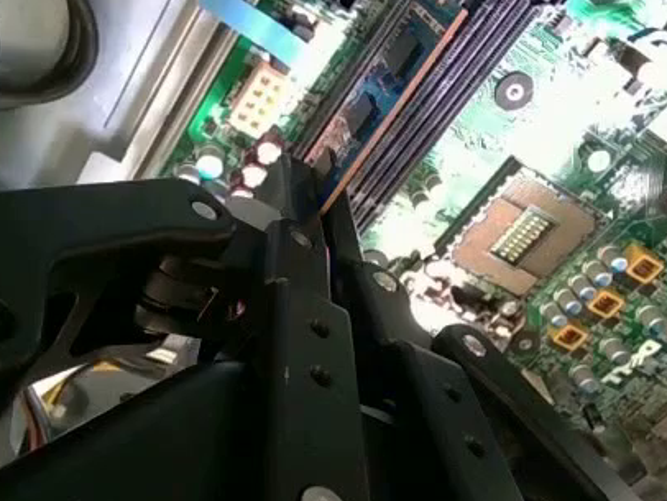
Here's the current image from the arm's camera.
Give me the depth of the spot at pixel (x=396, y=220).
That's 8.8 in.
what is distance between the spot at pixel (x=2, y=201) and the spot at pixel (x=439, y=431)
They're about 2.5 in apart.
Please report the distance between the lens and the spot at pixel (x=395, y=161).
The depth is 8.0 in.
